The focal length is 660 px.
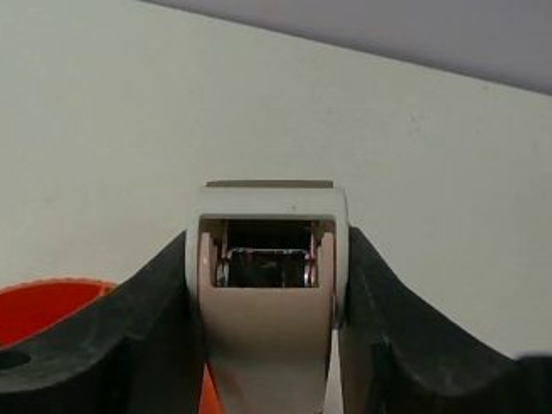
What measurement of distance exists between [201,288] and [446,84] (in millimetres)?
322

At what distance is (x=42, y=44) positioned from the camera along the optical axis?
42.0cm

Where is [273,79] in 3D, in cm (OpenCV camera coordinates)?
(-0.1, -7.8, 40.1)

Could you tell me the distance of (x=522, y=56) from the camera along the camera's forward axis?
1.220 feet

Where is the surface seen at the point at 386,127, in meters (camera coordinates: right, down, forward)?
(0.065, -0.047, 0.383)

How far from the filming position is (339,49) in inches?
16.03

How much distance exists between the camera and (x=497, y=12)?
348 mm

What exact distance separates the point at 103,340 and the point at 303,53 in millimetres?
346

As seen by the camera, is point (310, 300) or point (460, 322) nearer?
point (310, 300)

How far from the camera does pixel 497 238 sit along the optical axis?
352mm

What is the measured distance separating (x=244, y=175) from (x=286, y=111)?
0.159 ft

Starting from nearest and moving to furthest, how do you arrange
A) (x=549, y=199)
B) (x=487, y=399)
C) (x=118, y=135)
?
(x=487, y=399) → (x=549, y=199) → (x=118, y=135)

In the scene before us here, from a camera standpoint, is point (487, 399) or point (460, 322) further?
point (460, 322)

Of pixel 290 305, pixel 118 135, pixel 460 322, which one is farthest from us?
pixel 118 135

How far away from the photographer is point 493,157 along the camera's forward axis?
1.218 ft

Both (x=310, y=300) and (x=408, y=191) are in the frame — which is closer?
(x=310, y=300)

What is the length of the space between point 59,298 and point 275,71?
0.672ft

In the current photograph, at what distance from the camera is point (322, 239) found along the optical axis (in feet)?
0.371

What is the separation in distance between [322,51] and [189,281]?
0.321 m

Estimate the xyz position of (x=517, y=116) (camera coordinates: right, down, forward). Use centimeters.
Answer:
(14.2, -5.3, 38.1)

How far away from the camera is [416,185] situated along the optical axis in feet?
1.203

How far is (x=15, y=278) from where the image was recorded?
0.355 m
